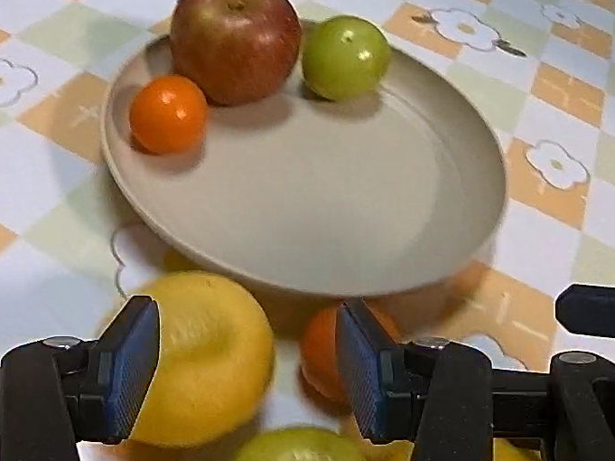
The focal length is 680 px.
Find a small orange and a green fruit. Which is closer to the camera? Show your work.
Small orange: at (167, 115), depth ~ 30.2 cm
Green fruit: at (347, 59), depth ~ 35.0 cm
Compare the depths: 30.2 < 35.0
Answer: small orange
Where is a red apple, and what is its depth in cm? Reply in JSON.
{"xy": [236, 38], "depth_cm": 31.8}
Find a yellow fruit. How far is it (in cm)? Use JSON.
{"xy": [209, 368], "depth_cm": 19.6}
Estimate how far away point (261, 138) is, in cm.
34.1
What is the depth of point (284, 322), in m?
0.27
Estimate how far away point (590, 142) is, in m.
0.40
